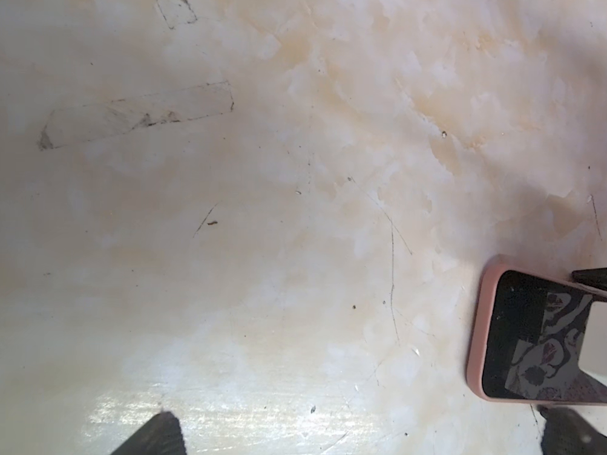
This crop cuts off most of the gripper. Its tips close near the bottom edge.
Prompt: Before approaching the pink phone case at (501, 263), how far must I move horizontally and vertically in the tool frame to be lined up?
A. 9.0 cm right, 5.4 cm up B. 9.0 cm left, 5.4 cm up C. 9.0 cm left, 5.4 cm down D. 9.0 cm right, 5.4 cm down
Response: D

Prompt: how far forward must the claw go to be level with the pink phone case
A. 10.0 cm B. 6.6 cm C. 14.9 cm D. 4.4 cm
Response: C

